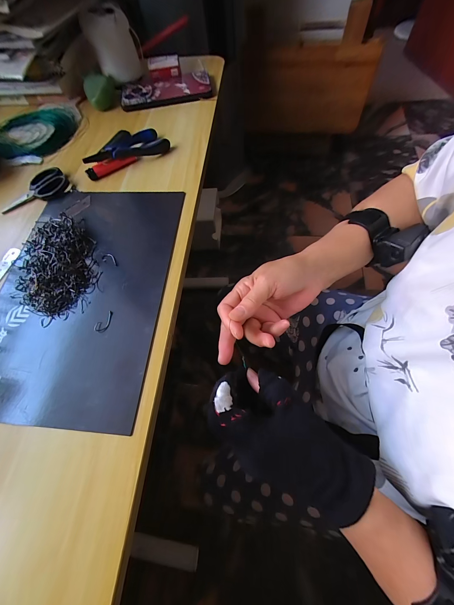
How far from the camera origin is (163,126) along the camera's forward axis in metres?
0.419

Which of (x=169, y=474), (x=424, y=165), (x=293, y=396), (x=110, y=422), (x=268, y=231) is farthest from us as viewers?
(x=268, y=231)

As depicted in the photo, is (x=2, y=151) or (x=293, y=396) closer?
(x=293, y=396)

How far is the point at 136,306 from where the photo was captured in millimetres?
271

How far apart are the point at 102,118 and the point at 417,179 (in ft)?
1.686

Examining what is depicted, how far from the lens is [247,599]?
2.495 ft

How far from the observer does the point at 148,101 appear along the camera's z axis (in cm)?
43.7

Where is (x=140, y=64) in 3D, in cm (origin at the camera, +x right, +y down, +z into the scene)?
(-17.1, -47.3, 48.5)

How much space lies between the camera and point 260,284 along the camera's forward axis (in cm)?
27.7

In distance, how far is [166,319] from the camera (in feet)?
0.881

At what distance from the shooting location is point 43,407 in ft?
0.759

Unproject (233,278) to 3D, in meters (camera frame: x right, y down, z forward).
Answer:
(0.034, -0.126, 1.287)

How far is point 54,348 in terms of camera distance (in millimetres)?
258

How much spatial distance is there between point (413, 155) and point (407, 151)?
44 millimetres

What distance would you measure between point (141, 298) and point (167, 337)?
0.056 meters

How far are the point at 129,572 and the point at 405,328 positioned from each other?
105.3 centimetres

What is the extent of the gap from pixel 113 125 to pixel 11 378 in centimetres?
43.6

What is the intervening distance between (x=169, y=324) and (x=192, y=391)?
0.812 m

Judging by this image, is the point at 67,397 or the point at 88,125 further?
the point at 88,125

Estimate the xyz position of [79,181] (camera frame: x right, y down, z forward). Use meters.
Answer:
(-0.221, -0.181, 0.365)

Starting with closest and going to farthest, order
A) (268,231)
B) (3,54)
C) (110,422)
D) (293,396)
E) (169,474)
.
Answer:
1. (110,422)
2. (293,396)
3. (3,54)
4. (169,474)
5. (268,231)

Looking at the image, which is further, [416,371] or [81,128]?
[81,128]

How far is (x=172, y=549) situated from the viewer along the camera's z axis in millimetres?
780
